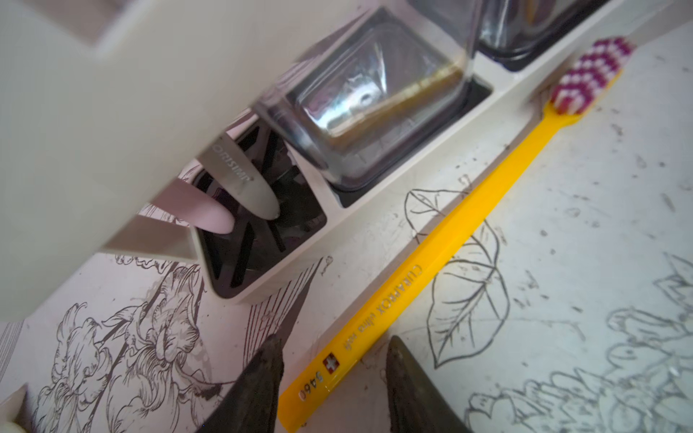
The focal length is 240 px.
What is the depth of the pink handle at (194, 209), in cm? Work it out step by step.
Actual span ≈ 1.4 cm
Opposite edges: (188, 222), (203, 193)
Span in the image = sqrt((203 - 188)^2 + (222 - 193)^2) = 33 px
Distance from the camera = focal length * actual span / span in the image = 240 * 1.4 / 33 = 10.2 cm
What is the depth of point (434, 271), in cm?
9.4
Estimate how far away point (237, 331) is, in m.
0.126
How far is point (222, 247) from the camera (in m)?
0.123
